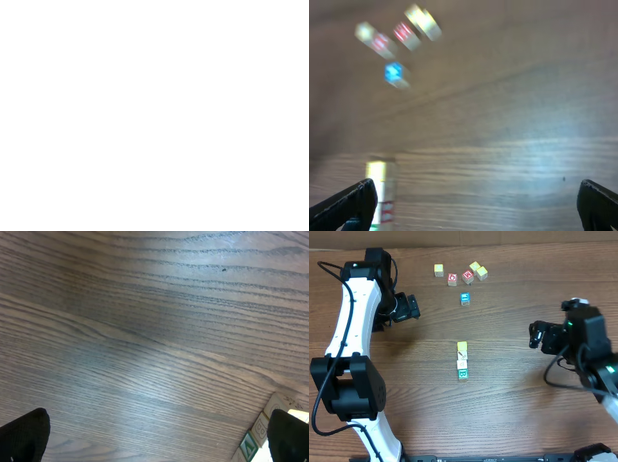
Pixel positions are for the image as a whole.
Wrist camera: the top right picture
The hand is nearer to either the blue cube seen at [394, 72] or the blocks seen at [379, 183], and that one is the blocks.
